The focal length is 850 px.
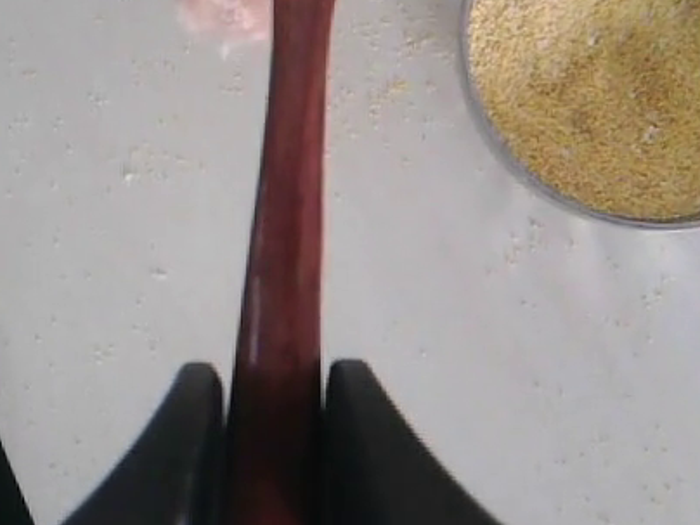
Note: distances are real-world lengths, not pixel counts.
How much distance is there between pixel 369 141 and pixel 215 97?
0.072m

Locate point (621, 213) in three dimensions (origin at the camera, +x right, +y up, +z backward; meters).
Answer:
(0.098, 0.018, -0.322)

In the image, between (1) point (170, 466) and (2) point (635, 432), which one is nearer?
(1) point (170, 466)

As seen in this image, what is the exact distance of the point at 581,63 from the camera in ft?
1.105

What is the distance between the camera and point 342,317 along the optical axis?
0.377 m

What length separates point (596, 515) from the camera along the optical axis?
37.7cm

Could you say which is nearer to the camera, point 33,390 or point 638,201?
point 638,201

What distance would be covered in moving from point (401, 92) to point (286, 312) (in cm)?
28.1

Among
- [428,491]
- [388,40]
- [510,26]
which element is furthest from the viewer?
[388,40]

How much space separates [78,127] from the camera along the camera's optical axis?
1.238ft

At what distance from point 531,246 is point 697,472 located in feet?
0.370

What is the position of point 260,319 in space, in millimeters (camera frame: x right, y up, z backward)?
(-11, -7, -108)

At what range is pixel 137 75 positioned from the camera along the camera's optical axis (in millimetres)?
377

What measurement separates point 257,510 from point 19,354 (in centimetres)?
30.9

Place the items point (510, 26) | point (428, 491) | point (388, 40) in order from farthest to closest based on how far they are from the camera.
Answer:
1. point (388, 40)
2. point (510, 26)
3. point (428, 491)

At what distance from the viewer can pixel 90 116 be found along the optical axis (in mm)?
377

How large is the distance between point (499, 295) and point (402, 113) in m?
0.089

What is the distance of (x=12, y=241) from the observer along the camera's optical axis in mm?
379

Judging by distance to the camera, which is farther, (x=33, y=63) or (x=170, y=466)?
(x=33, y=63)

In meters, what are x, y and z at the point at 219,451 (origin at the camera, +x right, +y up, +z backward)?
(-0.015, -0.022, -0.099)

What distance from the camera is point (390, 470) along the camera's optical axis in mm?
90

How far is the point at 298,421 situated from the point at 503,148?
22.1cm

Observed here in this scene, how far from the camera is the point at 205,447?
0.093 meters
